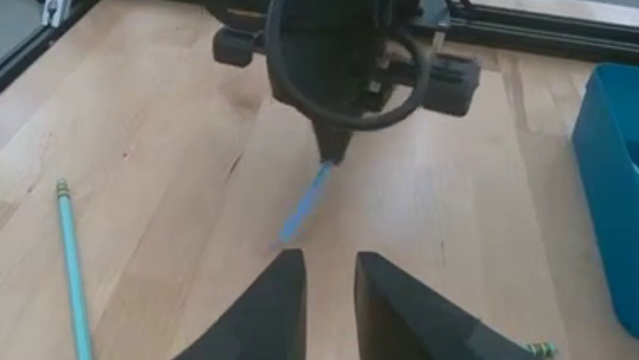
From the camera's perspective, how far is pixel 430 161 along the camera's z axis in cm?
46.8

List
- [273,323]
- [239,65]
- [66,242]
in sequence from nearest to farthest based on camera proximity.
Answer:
[273,323]
[66,242]
[239,65]

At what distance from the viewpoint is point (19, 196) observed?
0.380 meters

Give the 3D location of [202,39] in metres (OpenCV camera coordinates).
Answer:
(-0.129, -0.153, 0.594)

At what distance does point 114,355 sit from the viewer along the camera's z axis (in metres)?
0.296

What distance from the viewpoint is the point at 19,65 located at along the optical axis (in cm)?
51.1

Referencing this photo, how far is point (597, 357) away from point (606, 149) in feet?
0.529

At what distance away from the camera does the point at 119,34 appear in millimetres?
584

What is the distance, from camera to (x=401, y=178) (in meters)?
0.448

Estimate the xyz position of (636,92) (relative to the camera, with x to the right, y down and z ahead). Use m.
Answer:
(0.278, -0.077, 0.499)

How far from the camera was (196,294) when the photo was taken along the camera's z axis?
1.100ft

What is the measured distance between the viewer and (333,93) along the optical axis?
30.2 centimetres

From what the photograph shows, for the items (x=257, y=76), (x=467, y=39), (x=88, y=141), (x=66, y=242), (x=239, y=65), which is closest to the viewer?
(x=66, y=242)

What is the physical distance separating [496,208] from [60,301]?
318 mm

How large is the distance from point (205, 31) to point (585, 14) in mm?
489

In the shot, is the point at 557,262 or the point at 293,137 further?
the point at 293,137

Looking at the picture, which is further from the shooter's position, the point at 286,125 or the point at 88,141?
the point at 286,125

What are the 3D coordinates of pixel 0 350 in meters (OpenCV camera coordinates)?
(-0.177, 0.095, 0.289)

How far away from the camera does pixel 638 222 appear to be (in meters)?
0.348

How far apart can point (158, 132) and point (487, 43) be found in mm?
398

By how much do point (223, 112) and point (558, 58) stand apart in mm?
399

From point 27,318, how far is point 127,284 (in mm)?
59

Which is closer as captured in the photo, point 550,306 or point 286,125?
point 550,306
